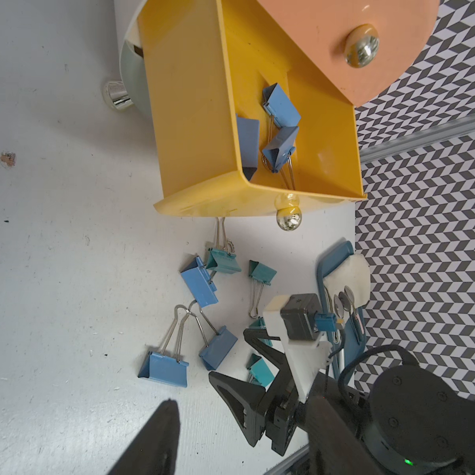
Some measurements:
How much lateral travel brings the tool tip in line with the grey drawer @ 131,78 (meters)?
Left 0.075m
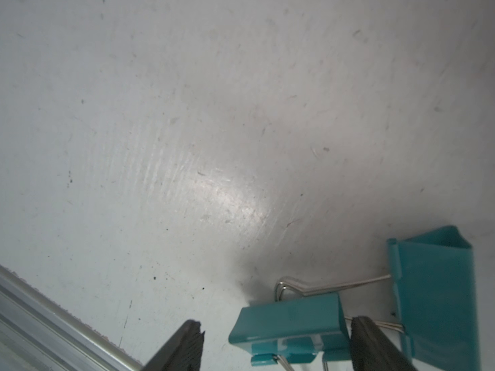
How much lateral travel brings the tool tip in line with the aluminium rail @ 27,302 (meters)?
Left 0.169m
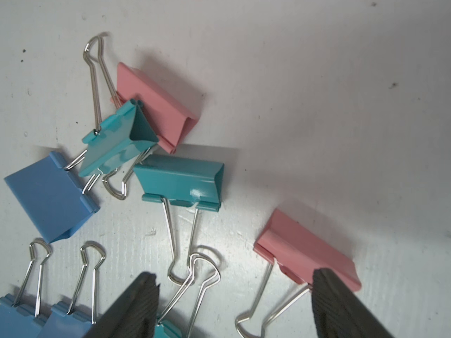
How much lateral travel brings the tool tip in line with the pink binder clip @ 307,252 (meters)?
Right 0.042m
